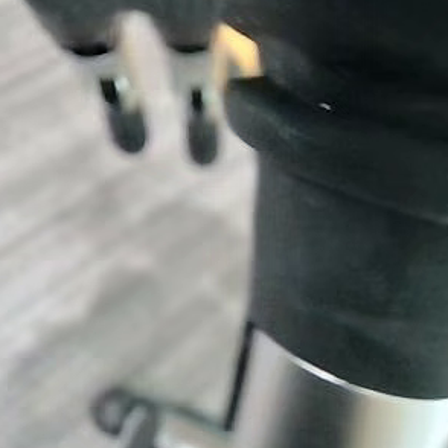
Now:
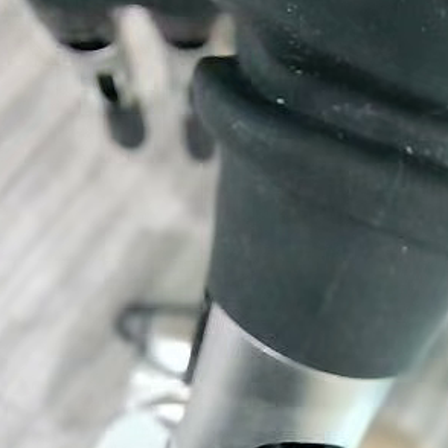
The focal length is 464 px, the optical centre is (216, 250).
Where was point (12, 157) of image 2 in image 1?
[46, 208]
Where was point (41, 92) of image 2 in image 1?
[94, 154]
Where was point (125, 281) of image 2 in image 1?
[119, 361]
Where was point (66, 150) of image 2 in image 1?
[100, 214]
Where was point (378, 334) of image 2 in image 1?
on the gripper
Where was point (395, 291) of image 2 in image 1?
on the gripper
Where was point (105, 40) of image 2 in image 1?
on the gripper
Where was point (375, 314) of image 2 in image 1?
on the gripper
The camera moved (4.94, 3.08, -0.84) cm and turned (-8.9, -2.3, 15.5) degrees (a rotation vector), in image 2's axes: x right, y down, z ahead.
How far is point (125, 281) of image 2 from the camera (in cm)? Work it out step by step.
Match in image 1: (119, 361)
Lens distortion: small
With the camera's turn undone = (119, 361) rotated by (8.9, 2.3, -15.5) degrees = (163, 306)
Disparity in x = 163 - 125 = 38 px
Pixels from centre = 163 - 216 = -53 px
Depth = (focal length · move right - pixels from centre · move ahead) / disparity = (464 · 4.94 - (-53) · (-0.84)) / 38 = (2292.16 - 44.52) / 38 = 2247.64 / 38 = 59.1 cm
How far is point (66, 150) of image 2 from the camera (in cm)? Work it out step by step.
Match in image 1: (100, 214)
Lens distortion: small
With the camera's turn undone = (100, 214) rotated by (8.9, 2.3, -15.5) degrees = (102, 172)
Disparity in x = 102 - 66 = 36 px
Pixels from centre = 102 - 216 = -114 px
Depth = (focal length · move right - pixels from centre · move ahead) / disparity = (464 · 4.94 - (-114) · (-0.84)) / 36 = (2292.16 - 95.76) / 36 = 2196.4 / 36 = 61.0 cm
